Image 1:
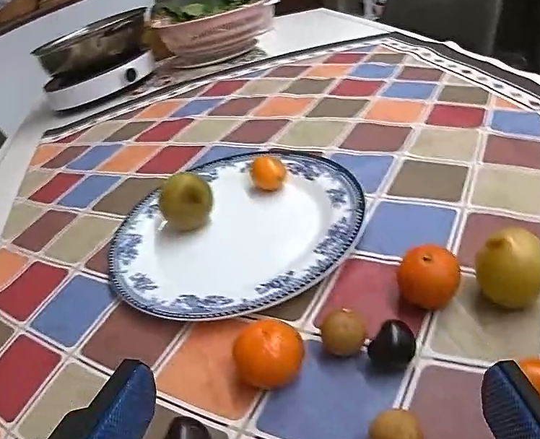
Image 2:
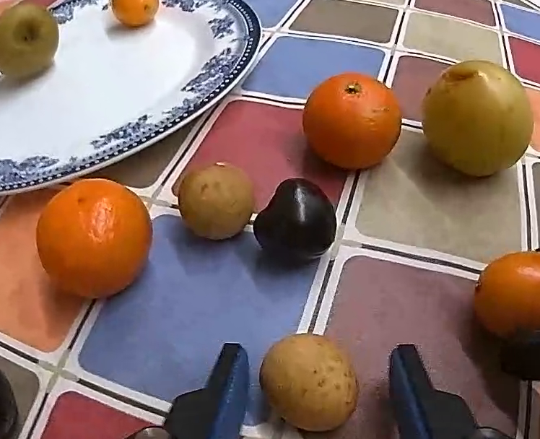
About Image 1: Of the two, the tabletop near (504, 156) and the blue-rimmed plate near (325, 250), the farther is the tabletop.
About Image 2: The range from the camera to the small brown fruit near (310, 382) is 106 millimeters.
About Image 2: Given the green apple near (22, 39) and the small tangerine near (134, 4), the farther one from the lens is the small tangerine.
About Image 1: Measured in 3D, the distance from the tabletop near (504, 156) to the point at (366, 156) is 140 millimeters.
